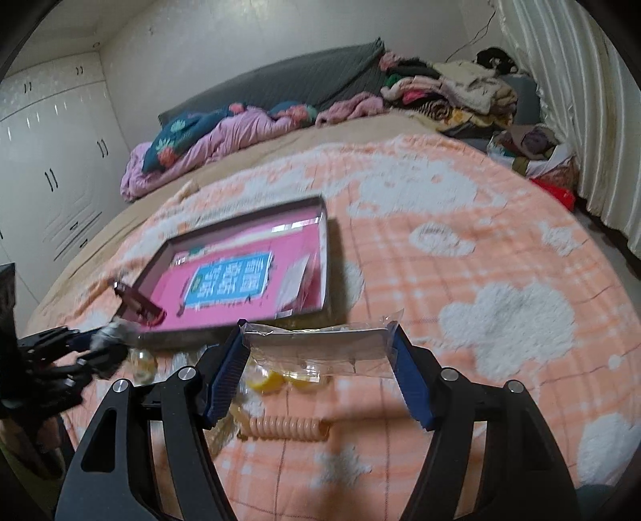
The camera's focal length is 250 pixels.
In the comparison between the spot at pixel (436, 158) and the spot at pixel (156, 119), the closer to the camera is the spot at pixel (436, 158).
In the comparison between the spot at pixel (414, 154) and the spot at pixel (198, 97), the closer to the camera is the spot at pixel (414, 154).
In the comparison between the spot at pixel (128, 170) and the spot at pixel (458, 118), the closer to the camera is the spot at pixel (458, 118).
